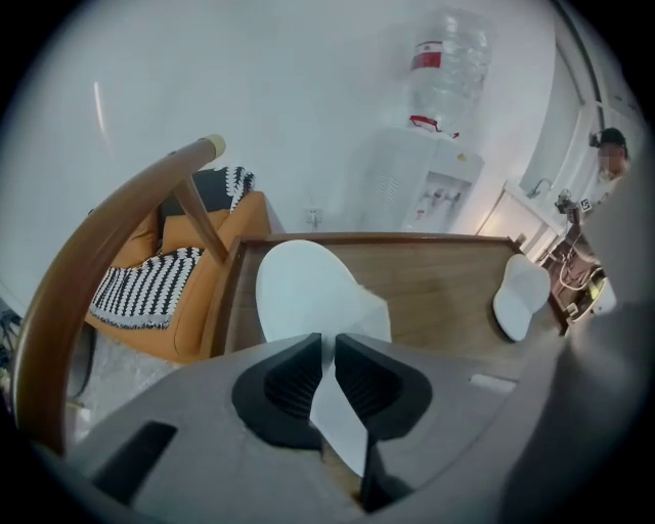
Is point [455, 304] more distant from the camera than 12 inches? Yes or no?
No.

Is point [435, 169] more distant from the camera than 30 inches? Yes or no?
No.

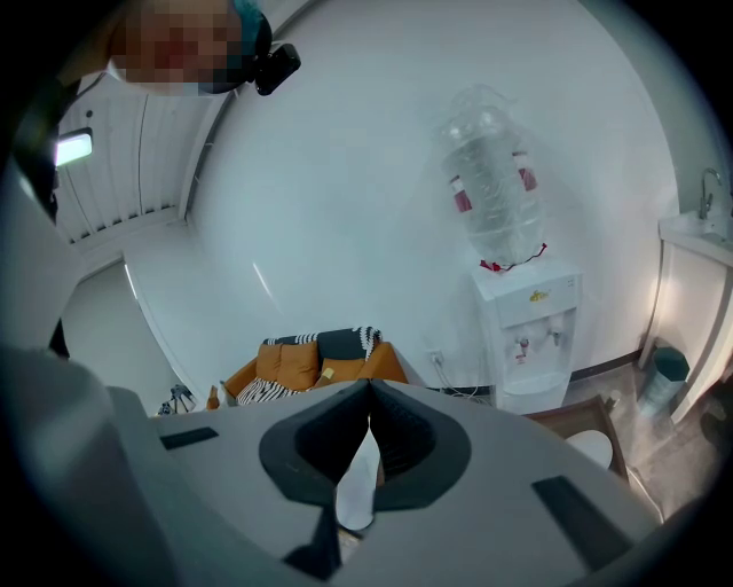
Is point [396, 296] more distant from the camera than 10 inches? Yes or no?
Yes.

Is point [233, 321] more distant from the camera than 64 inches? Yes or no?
Yes.

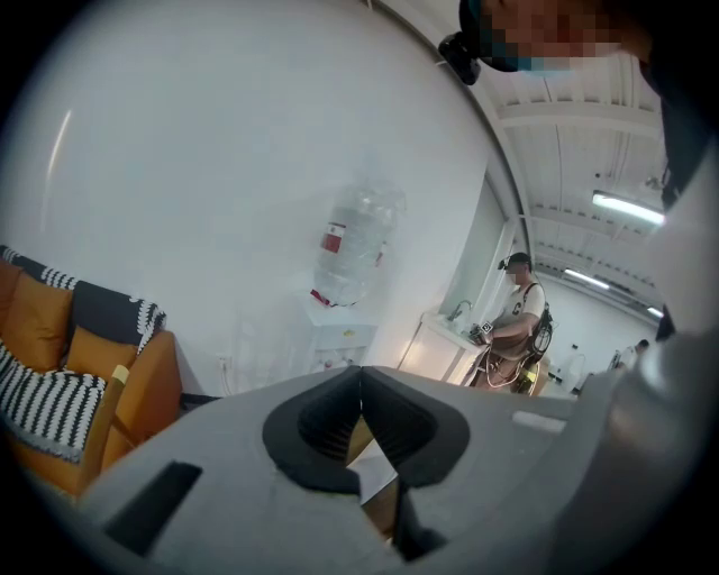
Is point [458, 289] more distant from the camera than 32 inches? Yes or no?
Yes.

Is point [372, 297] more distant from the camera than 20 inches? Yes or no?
Yes.

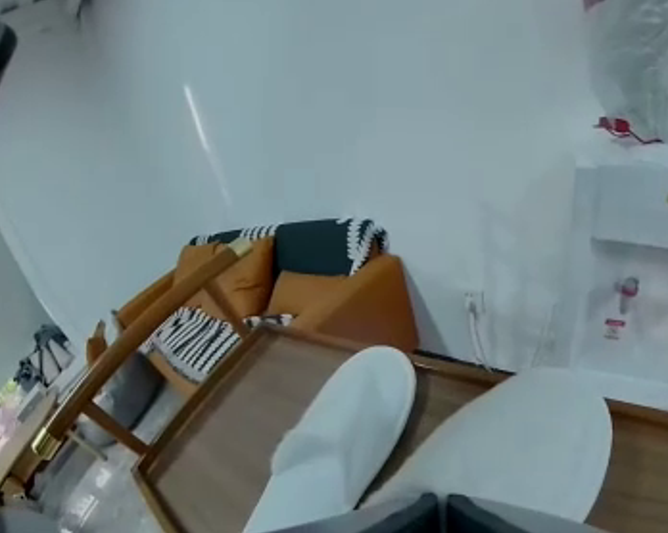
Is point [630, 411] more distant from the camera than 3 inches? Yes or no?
Yes.

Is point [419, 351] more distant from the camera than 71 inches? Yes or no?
No.

